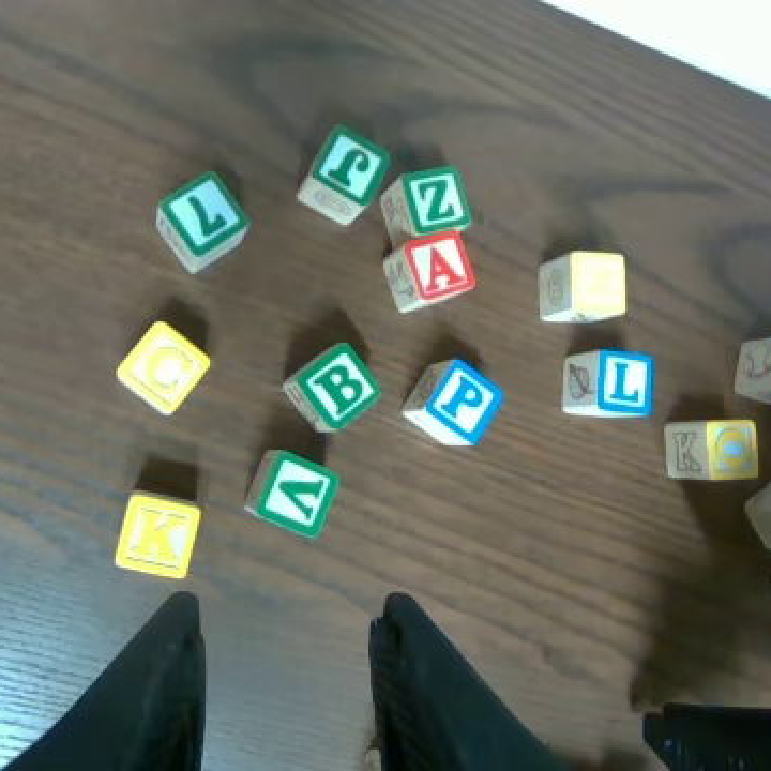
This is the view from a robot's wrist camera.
[request] Looking at a see-through print of this image from the printed side, is the green-faced cube at column 200, row 217 to the right or left of the red-faced cube at column 429, row 268?
[reply] left
[request] If the robot grabbed the yellow cube at column 161, row 371 when it meant to grab the red-faced cube at column 429, row 268, did it err to the right or left?
[reply] left
[request] If you swept your eyes down from the top edge of the picture, which of the yellow cube at column 161, row 371 or the green-faced cube at column 200, row 217 would you come to first?
[reply] the green-faced cube
[request] Trimming one side off the image so that the green-faced cube at column 200, row 217 is cut out, which side goes, the right or left?
[reply] left
[request] If you had to point to where the yellow cube at column 161, row 371 isn't, would you point right or left of centre?
[reply] right
